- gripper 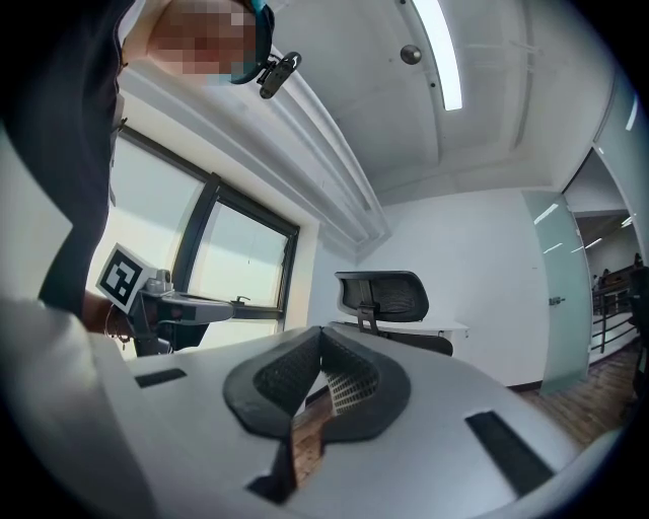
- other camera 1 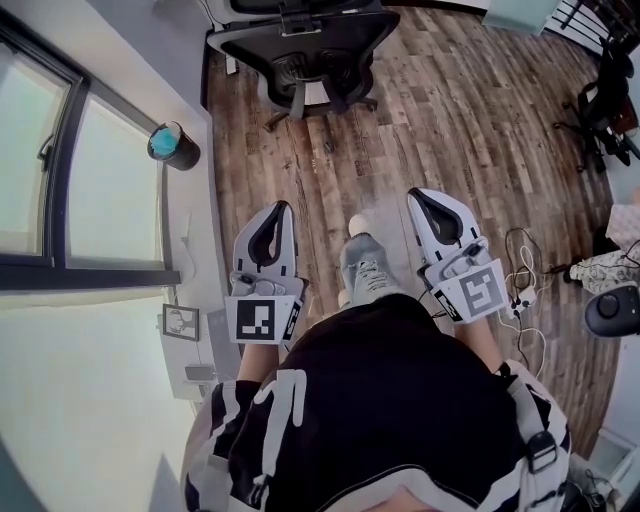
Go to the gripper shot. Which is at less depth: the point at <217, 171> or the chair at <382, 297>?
chair at <382, 297>
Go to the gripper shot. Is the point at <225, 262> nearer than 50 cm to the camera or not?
nope
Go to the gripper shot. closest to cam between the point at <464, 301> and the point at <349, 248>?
point at <464, 301>
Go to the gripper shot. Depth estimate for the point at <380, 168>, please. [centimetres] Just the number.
234
